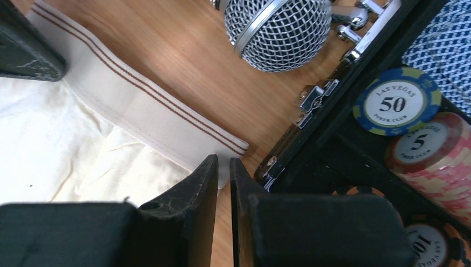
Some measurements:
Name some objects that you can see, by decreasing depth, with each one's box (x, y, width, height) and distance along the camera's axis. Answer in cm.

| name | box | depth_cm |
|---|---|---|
| white cloth | [0, 1, 248, 204] | 15.3 |
| poker chip | [333, 186, 70, 38] | 13.9 |
| poker chip | [404, 214, 67, 53] | 12.5 |
| poker chip | [353, 67, 89, 69] | 12.4 |
| poker chip | [385, 112, 86, 65] | 11.0 |
| silver microphone | [210, 0, 158, 73] | 10.1 |

